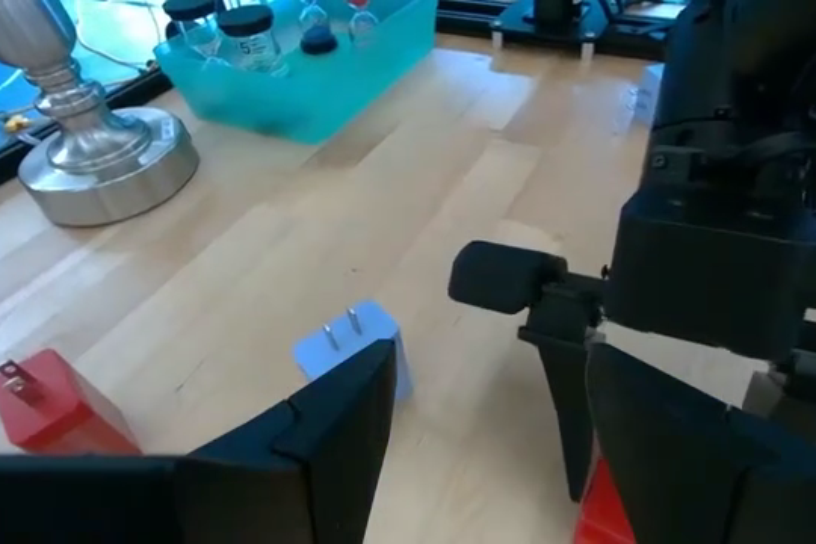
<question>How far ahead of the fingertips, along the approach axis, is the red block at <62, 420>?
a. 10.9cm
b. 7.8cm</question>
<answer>b</answer>
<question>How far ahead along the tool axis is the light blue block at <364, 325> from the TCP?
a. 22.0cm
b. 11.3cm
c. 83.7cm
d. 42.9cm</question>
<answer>b</answer>
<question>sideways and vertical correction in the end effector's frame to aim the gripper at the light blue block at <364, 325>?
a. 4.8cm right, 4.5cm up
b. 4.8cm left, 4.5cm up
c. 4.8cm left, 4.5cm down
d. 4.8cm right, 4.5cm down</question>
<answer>c</answer>
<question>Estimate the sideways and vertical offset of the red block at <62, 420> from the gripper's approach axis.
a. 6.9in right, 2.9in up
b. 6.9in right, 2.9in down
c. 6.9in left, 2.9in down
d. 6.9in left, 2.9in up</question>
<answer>c</answer>
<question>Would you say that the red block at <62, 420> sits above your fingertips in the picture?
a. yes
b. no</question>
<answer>b</answer>
